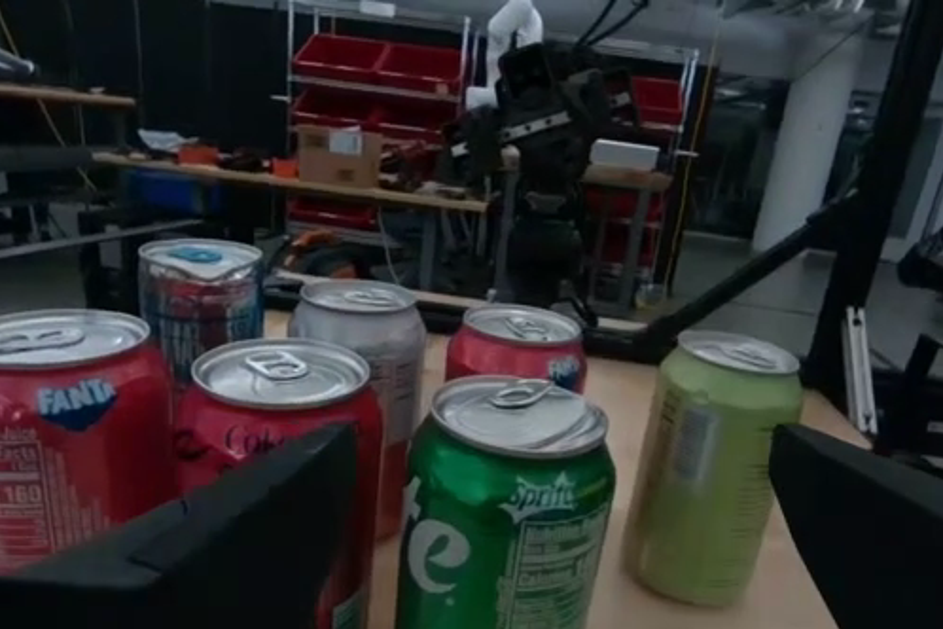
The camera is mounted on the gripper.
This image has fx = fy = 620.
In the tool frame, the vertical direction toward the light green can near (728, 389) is down.
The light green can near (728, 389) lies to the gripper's right.
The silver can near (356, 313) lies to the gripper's left.
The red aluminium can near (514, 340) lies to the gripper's left.
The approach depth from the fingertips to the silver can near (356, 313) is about 16.7cm.
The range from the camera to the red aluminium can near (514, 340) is 26.5cm.
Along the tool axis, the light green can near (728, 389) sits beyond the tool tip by 15.5cm.
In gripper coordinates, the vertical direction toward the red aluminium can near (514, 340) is down.
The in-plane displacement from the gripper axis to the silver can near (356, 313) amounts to 8.2cm left and 2.4cm down.
